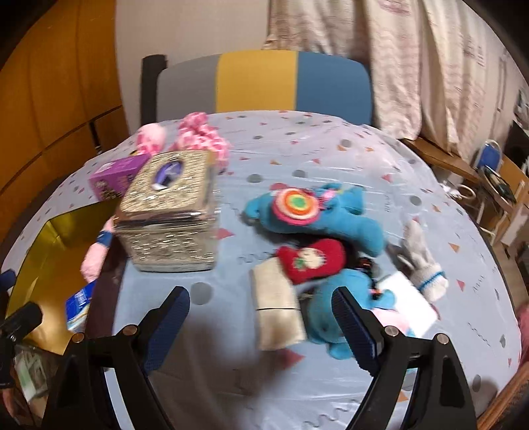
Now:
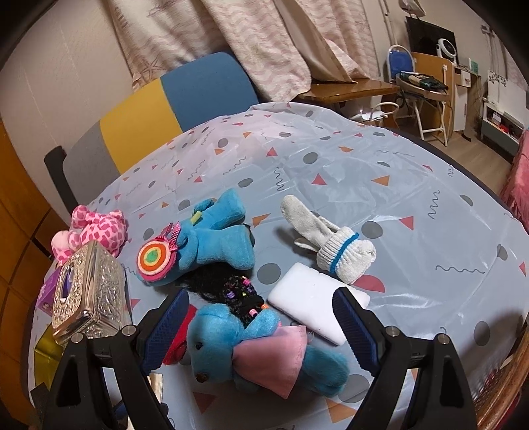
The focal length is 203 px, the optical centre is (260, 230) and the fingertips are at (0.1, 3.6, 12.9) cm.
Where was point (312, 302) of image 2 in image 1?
[408, 303]
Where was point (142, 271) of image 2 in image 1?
[282, 210]
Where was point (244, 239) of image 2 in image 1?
[383, 234]
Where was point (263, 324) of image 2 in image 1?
[385, 301]
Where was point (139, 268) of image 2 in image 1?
[277, 205]
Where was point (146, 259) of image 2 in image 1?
[292, 202]
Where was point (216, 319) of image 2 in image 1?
[363, 283]
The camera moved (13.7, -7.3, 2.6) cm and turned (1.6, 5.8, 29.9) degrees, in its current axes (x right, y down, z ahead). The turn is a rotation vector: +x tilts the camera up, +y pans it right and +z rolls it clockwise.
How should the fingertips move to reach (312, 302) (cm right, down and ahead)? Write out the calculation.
In image 1: (408, 303)
Lens distortion: too large to triangulate
Depth ~ 18.7 cm
Right of the camera ~ 5.2 cm
Down from the camera ~ 7.0 cm
Offset = (right, down, depth) - fingertips = (5.2, 7.0, 18.7) - (0.1, 3.6, 12.9) = (5.1, 3.4, 5.8) cm
Is that point where the fingertips would close? no
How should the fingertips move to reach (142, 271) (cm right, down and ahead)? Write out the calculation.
In image 1: (282, 210)
Lens distortion: too large to triangulate
Depth ~ 22.3 cm
Right of the camera ~ -14.9 cm
Down from the camera ~ 5.1 cm
Offset = (right, down, depth) - fingertips = (-14.9, 5.1, 22.3) - (0.1, 3.6, 12.9) = (-15.0, 1.5, 9.4) cm
Is that point where the fingertips would close? no
